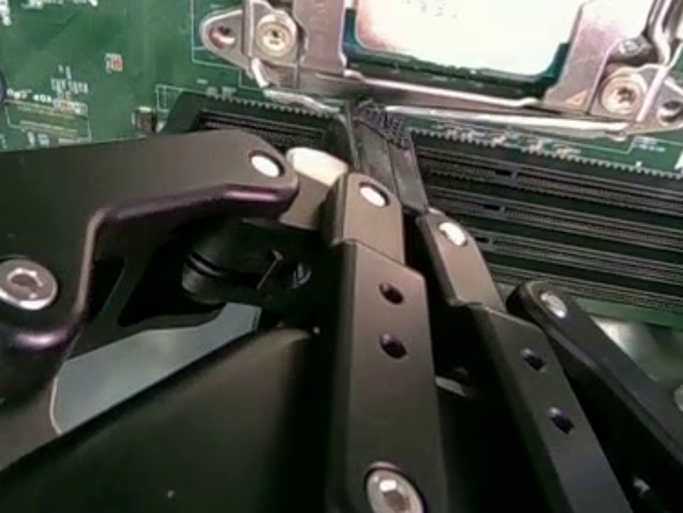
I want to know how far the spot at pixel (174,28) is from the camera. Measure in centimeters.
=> It's roughly 15.1 centimeters from the lens.
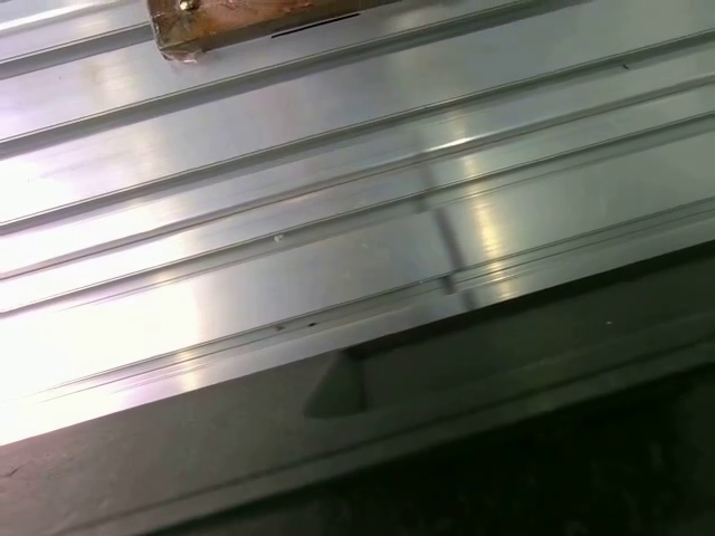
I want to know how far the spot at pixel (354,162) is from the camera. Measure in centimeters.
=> It's roughly 21.5 centimeters from the lens.
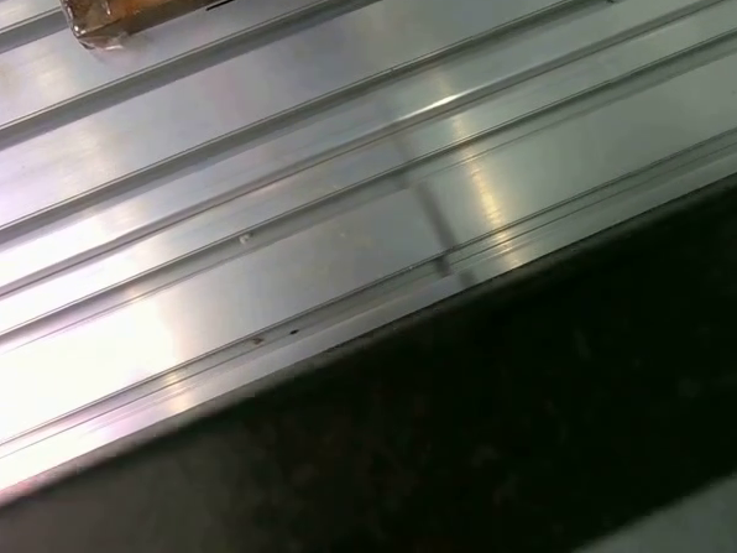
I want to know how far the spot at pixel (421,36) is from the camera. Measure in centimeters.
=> It's roughly 21.4 centimeters from the lens.
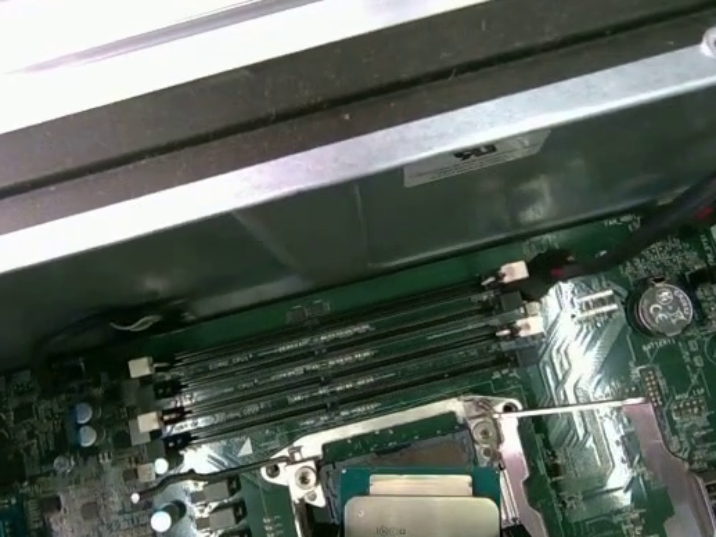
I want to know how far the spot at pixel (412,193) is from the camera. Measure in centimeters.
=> It's roughly 12.9 centimeters from the lens.
